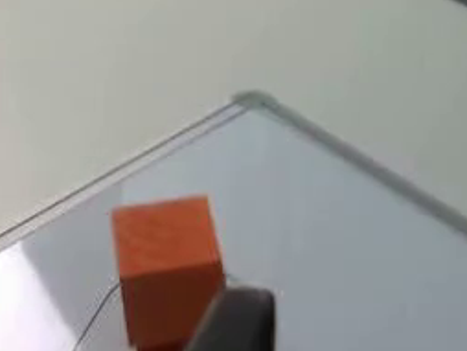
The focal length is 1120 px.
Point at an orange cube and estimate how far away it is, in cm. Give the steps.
Pixel: (164, 241)
Opposite edges: (160, 203), (181, 340)
Size in the image = √((181 − 160)² + (340 − 203)²) = 139 px
Actual size ≈ 6.8 cm
Distance from the camera = focal length × actual size / size in the image = 1120 × 6.8 / 139 = 54.8 cm
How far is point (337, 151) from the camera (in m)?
0.765
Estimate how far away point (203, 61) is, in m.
0.855
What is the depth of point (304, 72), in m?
0.852
